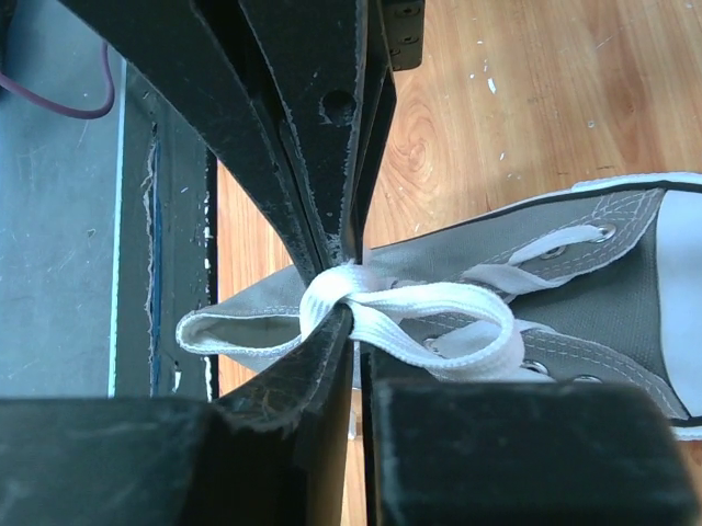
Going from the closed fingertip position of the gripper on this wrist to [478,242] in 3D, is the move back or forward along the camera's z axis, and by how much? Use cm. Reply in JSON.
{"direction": "forward", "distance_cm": 3.6}

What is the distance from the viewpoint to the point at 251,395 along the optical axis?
0.269ft

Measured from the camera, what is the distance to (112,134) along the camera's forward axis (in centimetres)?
46.3

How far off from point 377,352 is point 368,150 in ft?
0.251

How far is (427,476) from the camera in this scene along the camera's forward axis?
0.099 feet

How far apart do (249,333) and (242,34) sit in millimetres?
152

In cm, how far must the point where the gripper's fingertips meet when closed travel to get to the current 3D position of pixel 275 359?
8.1

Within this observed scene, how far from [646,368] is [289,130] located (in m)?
0.121

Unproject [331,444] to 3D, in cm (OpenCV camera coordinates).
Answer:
(-0.4, 3.7, 9.5)

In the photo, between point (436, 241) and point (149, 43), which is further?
point (436, 241)

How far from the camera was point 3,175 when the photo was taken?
63.5 cm

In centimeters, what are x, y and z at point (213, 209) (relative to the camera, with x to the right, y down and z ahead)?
(-10.2, -4.0, 35.8)

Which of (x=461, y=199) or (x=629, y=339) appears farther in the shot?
(x=461, y=199)

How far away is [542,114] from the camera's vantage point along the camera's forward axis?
21.1 centimetres

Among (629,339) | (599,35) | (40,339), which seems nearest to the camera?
(629,339)

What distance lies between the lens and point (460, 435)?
0.104 feet

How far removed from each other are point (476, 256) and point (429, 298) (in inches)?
2.91

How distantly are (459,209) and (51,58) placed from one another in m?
0.609

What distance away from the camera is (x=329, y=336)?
11.7 centimetres

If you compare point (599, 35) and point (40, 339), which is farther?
point (40, 339)

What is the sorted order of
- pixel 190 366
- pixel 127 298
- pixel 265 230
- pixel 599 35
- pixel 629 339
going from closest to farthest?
pixel 629 339
pixel 599 35
pixel 265 230
pixel 190 366
pixel 127 298

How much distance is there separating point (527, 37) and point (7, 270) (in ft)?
2.025

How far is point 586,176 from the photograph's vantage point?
7.69 inches

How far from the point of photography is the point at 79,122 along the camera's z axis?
0.516 m

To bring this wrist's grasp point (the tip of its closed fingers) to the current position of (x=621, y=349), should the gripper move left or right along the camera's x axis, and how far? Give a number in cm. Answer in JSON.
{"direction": "right", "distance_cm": 7.9}

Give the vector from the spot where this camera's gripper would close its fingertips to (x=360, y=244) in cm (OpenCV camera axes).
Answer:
(0.1, -2.3, 0.3)

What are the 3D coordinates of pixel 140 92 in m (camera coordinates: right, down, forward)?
(-0.193, -0.158, 0.442)
